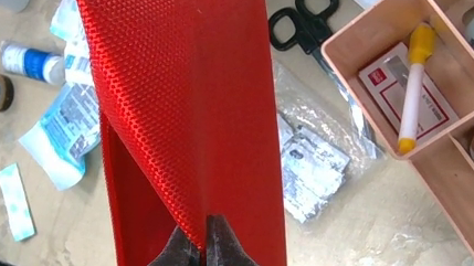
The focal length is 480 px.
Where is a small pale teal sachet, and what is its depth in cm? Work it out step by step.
Pixel: (9, 177)
Opposite edges: (5, 167), (25, 238)
Size in the image = √((25 − 5)² + (238 − 167)²) = 74 px
Actual size ≈ 9.0 cm
Depth = focal length × actual size / size in the image = 480 × 9.0 / 74 = 58.4 cm
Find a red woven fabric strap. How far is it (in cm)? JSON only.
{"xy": [175, 22], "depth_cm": 11.2}
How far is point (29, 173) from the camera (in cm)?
55.2
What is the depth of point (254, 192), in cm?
16.9
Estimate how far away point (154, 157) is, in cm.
10.4
